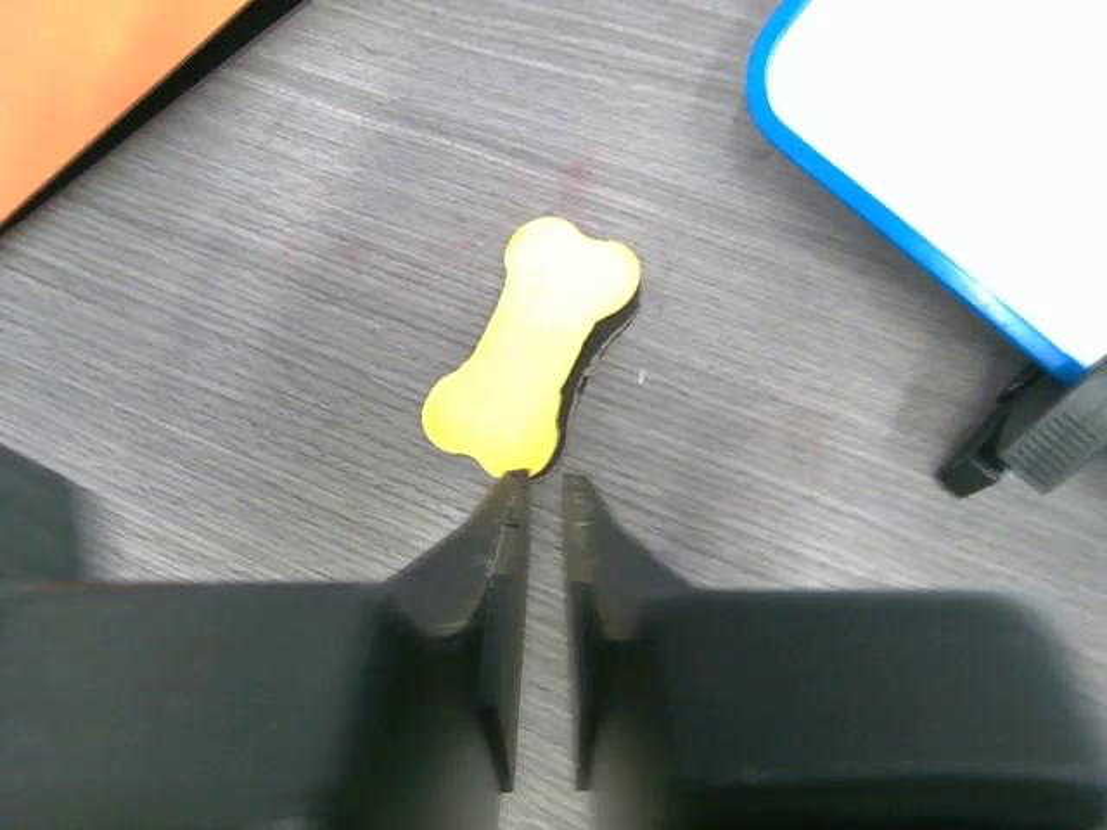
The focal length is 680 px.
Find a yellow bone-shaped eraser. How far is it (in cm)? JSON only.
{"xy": [493, 414], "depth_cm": 17.9}
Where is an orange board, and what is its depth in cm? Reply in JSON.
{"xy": [82, 61], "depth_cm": 22.9}
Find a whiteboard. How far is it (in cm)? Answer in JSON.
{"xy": [952, 116], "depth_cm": 15.0}
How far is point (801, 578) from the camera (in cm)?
18.1
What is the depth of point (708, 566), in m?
0.184
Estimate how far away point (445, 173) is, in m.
0.217
